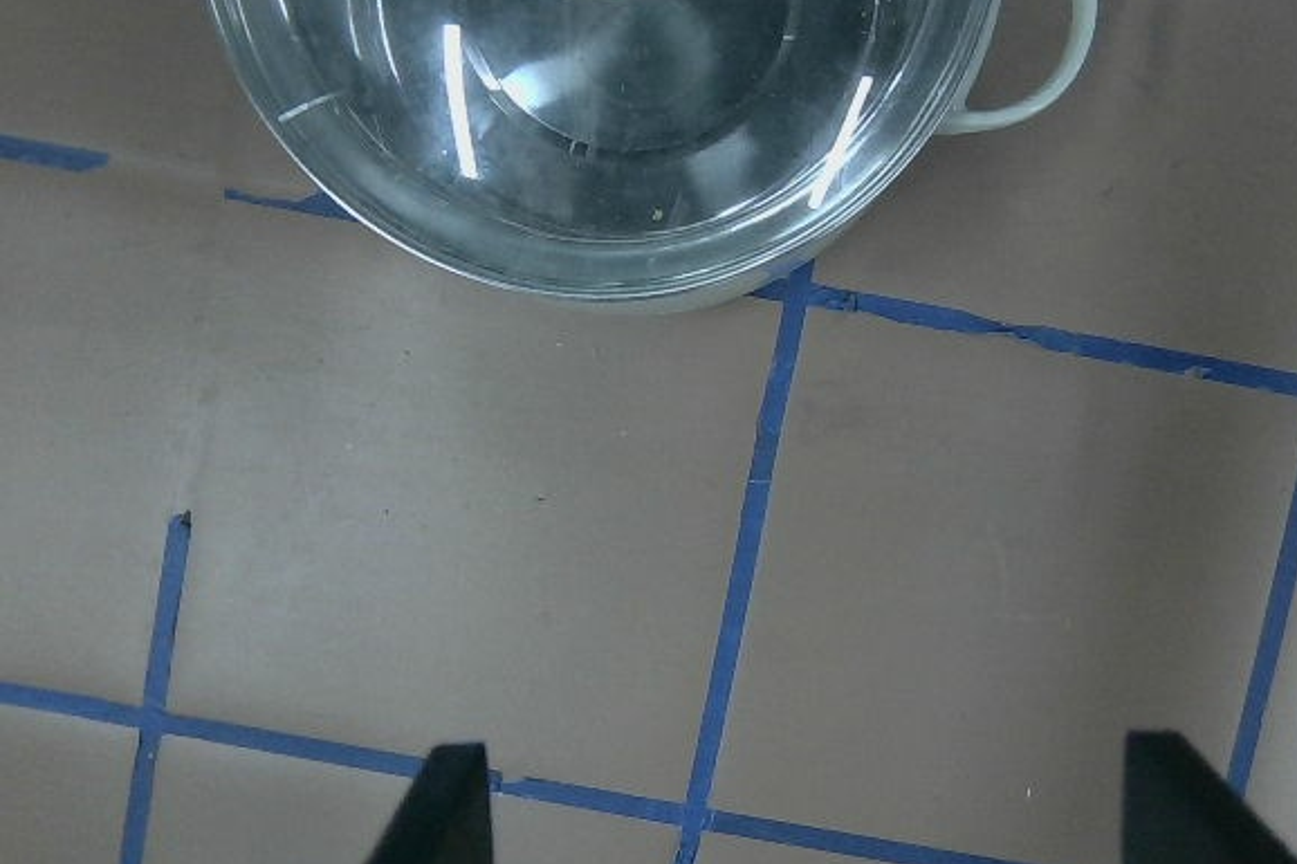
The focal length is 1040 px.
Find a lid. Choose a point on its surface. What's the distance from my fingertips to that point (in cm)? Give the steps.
Where the fingertips would meet: pixel (799, 759), depth ≈ 16.0 cm
Lid: pixel (586, 70), depth ≈ 40.9 cm
Ahead = object depth - fingertip depth = 40.9 - 16.0 = 24.9 cm
Right of the fingertips ≈ -6.5 cm
Down from the fingertips ≈ -18.0 cm
Total distance = √(ahead² + right² + down²) = √(24.9² + (-6.5)² + (-18.0)²) = 31.4 cm
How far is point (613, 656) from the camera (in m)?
0.462
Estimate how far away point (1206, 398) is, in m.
0.455
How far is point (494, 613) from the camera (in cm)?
46.0
